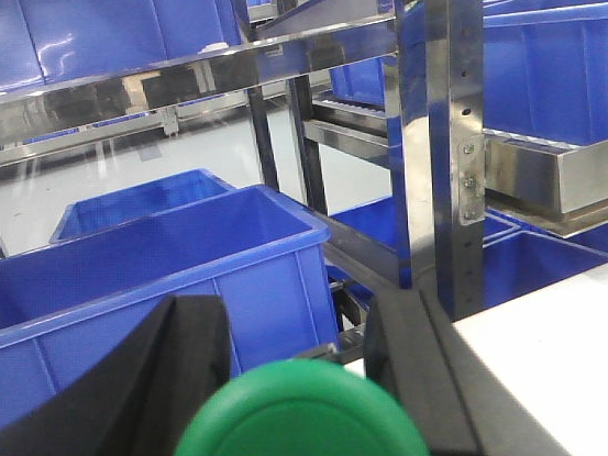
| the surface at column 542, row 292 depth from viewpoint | 678 mm |
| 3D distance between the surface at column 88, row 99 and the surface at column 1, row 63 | 446 mm |
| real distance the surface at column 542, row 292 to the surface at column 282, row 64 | 419 mm |
